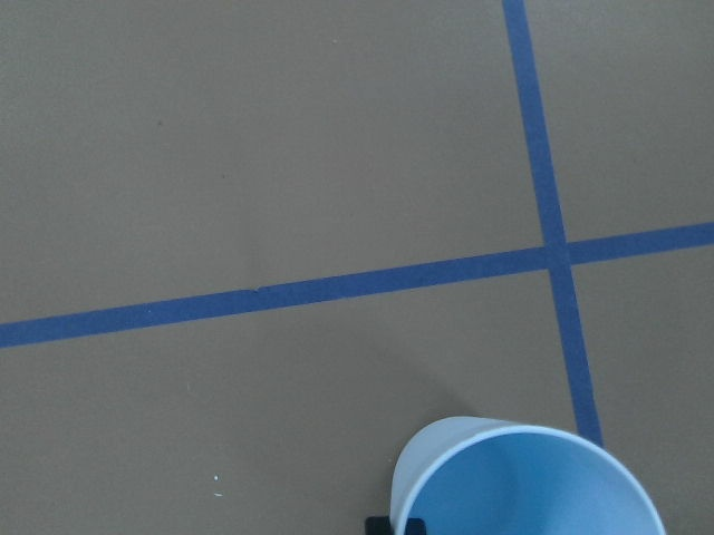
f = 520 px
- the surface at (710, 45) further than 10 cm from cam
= Yes.
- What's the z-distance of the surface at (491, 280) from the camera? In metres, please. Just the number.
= 0.229
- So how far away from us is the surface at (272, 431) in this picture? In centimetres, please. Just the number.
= 22.1
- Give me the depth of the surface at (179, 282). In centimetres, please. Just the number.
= 22.5
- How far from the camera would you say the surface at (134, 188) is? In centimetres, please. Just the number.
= 22.7
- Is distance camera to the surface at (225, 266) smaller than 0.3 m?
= Yes.
